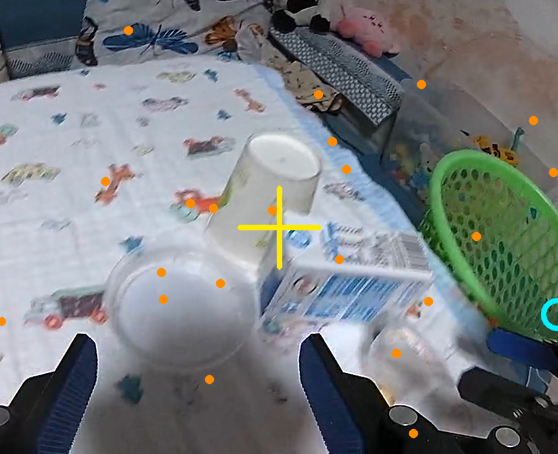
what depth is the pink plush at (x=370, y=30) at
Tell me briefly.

About 1102 mm from the camera.

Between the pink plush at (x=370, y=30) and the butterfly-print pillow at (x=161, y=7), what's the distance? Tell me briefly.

638 mm

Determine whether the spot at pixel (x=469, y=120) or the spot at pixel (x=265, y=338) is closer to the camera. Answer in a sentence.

The spot at pixel (x=265, y=338) sits closer.

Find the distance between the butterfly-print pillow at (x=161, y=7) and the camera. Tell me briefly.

About 936 mm.

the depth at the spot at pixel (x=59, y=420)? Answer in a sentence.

It's about 70 mm away.

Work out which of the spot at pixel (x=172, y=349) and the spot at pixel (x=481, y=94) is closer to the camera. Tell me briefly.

The spot at pixel (x=172, y=349), it seems.

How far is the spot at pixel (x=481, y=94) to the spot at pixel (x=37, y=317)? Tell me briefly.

Looks like 1172 mm.

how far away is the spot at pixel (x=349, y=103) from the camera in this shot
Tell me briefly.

About 1103 mm.

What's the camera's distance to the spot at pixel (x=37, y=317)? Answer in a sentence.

It's 203 mm away.

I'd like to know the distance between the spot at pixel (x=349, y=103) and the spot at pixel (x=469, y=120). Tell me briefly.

Best guess: 369 mm.

